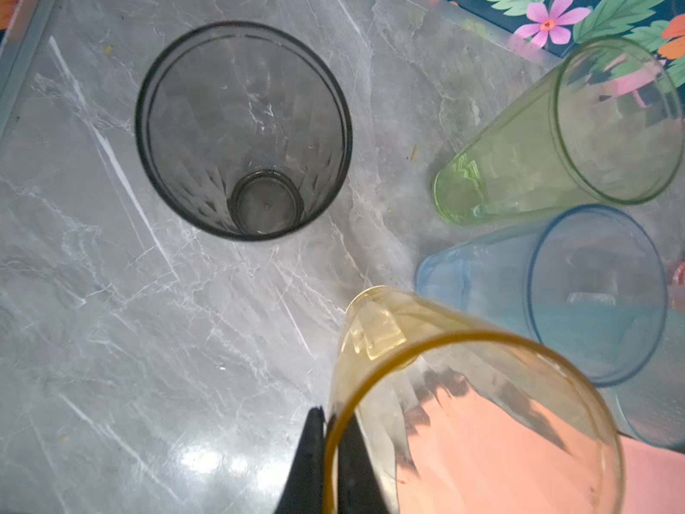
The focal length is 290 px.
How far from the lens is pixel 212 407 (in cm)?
23.3

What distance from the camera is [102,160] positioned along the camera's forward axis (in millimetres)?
227

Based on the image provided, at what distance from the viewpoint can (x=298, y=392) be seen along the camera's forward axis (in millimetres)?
247

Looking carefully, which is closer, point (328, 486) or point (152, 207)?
point (328, 486)

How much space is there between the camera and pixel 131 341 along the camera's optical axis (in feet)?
0.733

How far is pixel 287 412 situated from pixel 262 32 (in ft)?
0.809

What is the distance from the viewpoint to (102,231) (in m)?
0.224

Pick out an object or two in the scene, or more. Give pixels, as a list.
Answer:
- yellow glass (473, 391)
- blue glass (598, 294)

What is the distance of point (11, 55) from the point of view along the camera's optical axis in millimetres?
256

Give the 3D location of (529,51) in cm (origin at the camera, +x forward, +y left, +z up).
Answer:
(33.1, -20.9, 21.5)

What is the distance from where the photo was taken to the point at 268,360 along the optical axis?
0.244 meters

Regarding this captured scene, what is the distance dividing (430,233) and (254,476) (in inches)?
9.96

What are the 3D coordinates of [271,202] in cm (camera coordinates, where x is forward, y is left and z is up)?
(25.2, 6.3, 4.4)

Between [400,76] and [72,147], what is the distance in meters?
0.291

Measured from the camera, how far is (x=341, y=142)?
12.8 centimetres

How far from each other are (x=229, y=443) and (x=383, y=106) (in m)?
0.313

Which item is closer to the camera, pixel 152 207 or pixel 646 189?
pixel 646 189

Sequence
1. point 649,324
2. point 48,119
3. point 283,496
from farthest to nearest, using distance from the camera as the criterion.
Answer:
point 48,119 → point 649,324 → point 283,496
